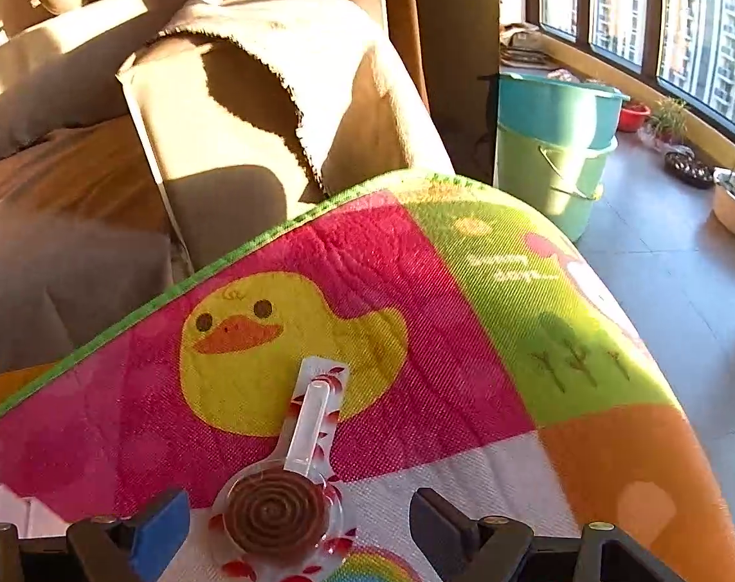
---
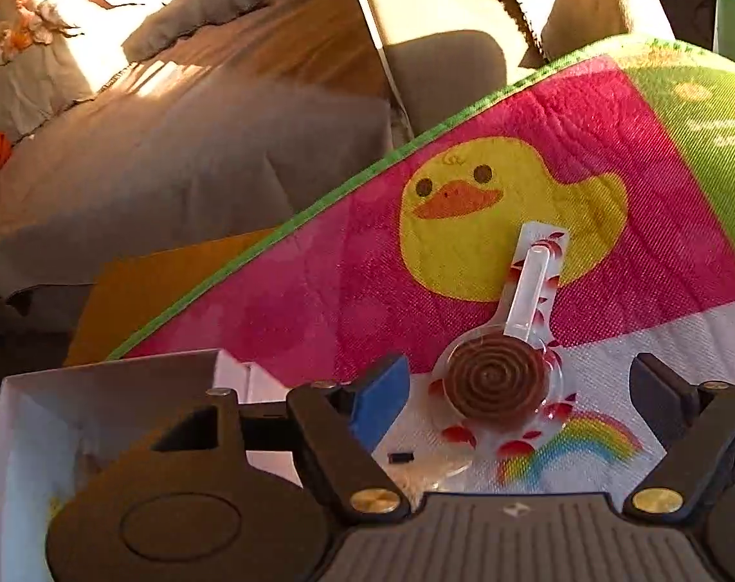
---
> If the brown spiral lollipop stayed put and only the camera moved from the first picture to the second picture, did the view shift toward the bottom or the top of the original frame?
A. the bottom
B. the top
A. the bottom
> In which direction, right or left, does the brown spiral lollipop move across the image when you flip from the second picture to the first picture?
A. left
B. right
A. left
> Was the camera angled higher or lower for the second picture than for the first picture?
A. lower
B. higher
A. lower
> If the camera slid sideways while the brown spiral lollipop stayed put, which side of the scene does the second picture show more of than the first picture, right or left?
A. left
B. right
A. left
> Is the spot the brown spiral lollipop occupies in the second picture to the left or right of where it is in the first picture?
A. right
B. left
A. right
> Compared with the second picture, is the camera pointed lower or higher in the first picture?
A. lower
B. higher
B. higher
